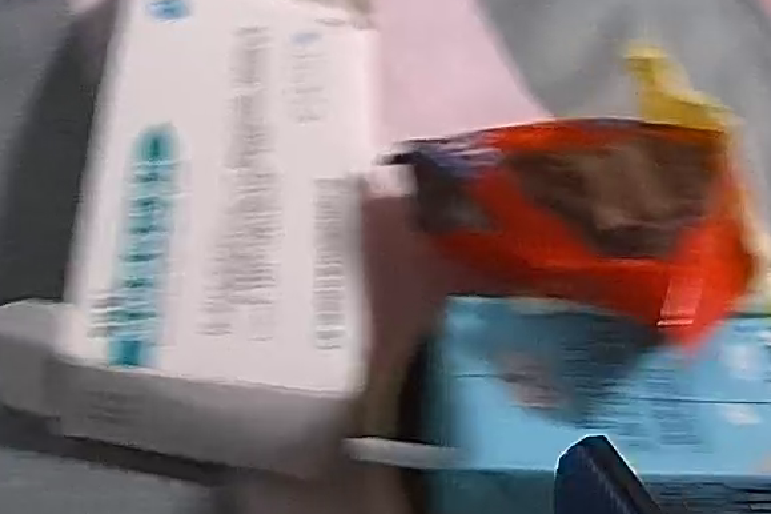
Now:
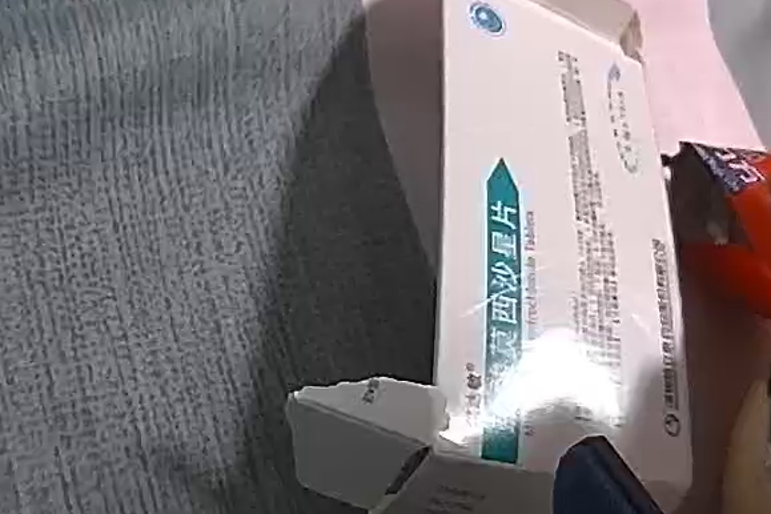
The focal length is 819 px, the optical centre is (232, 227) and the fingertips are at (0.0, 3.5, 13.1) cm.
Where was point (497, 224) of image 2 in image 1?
[146, 174]
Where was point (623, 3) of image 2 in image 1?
out of view
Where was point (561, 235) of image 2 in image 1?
[210, 179]
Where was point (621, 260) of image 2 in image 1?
[281, 199]
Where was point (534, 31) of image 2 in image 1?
[225, 12]
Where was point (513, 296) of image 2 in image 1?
[154, 232]
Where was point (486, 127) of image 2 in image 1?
[149, 97]
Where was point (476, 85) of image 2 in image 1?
[143, 64]
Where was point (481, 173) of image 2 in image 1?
[135, 135]
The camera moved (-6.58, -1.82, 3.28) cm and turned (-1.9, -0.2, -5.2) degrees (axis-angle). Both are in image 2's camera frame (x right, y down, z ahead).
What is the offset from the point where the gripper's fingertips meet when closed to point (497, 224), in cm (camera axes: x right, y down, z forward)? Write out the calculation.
Same point in image 1: (146, 174)
Lens distortion: small
With the camera's turn undone = (146, 174) rotated by (1.9, 0.2, 5.2) degrees = (155, 139)
Shift in x = 155 − 497 = -342 px
Pixels from centre = 155 − 232 = -77 px
Depth = (focal length × move right − pixels from centre × move ahead) / shift = (819 × (-6.58) − (-77) × 3.28) / (-342) = (-5389.02 − (-252.56)) / (-342) = -5136.46 / (-342) = 15.0 cm
Right of the camera ≈ 5.1 cm
Down from the camera ≈ 0.0 cm
From the fingertips = (right, down, depth) − fingertips = (5.1, 0.0, 15.0) − (0.0, 3.5, 13.1) = (5.1, -3.5, 1.9) cm
Between the fingers? no
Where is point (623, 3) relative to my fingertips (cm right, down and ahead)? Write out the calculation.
Same point in image 1: out of view, so can't triangulate
Depth ≈ 20.4 cm
Right of the camera ≈ 10.9 cm
Down from the camera ≈ -6.2 cm
From the fingertips = (right, down, depth) − fingertips = (10.9, -6.2, 20.4) − (0.0, 3.5, 13.1) = (10.9, -9.7, 7.3) cm
Between the fingers? no
